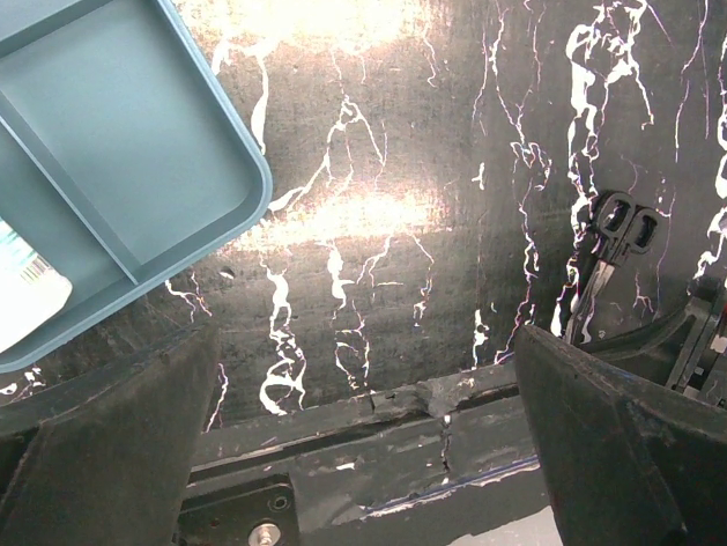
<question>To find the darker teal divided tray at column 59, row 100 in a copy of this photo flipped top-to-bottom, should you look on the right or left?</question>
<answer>Left.</answer>
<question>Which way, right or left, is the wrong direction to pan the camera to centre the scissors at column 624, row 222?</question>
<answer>Left.</answer>
